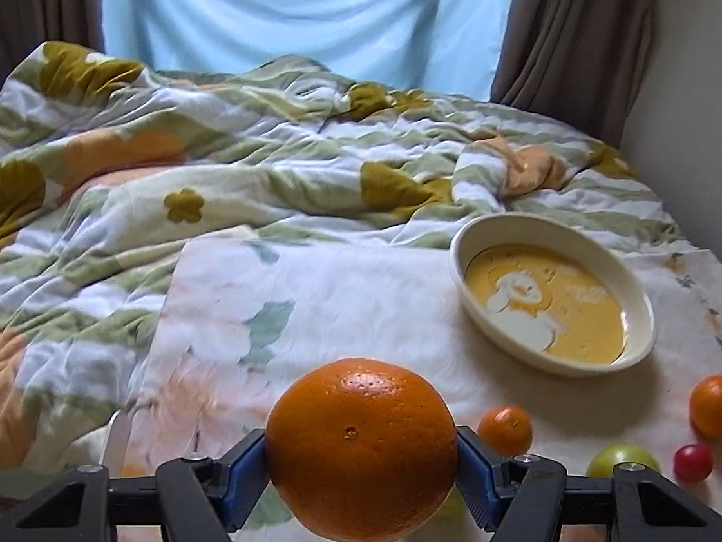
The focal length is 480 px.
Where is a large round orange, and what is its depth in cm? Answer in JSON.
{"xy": [362, 450], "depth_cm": 11.6}
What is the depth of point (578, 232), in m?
0.442
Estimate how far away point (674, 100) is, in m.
1.039
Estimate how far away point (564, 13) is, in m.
1.106
